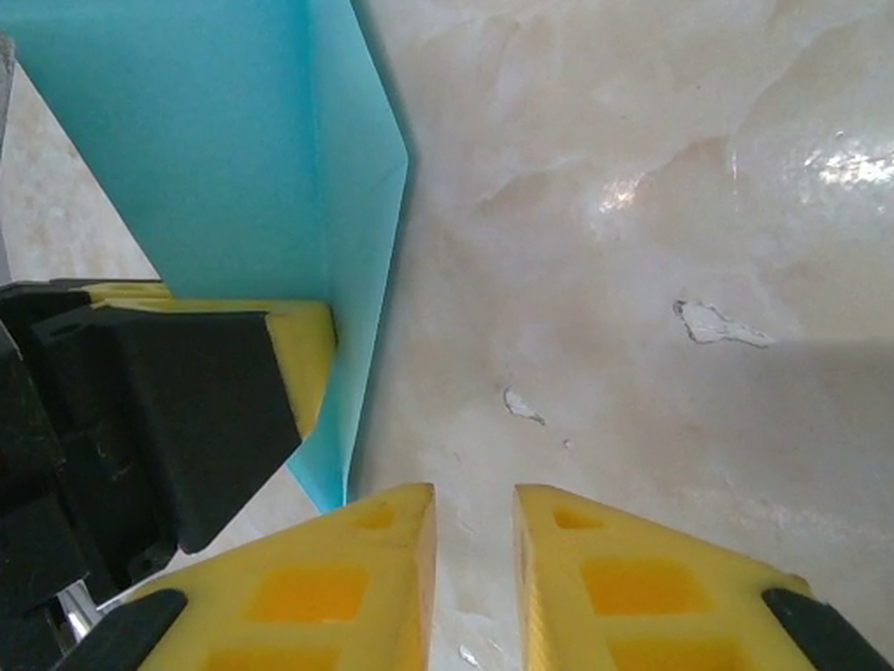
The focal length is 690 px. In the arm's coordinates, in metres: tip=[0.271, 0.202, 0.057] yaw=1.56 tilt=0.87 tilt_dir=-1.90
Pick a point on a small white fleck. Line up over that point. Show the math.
Small white fleck: pixel (719, 325)
Going straight down, the gripper lands at: (672, 414)
Offset right in the image ≈ 0.007 m
Offset up in the image ≈ 0.018 m
Image right, in the arm's axes = (cos(yaw), sin(yaw)) = (cos(1.56), sin(1.56)) = (0.011, 1.000)
Image up, in the arm's axes = (-sin(yaw), cos(yaw)) = (-1.000, 0.011)
Move = offset right * image right + offset up * image up = 0.007 * (0.011, 1.000) + 0.018 * (-1.000, 0.011) = (-0.018, 0.007) m
Target = tip + move = (0.271, 0.202) + (-0.018, 0.007) = (0.253, 0.209) m
Distance to move = sqrt((-0.018)^2 + 0.007^2) = 0.019 m
Lined up before moving (within 0.02 m)? 0.019 < 0.02, so yes
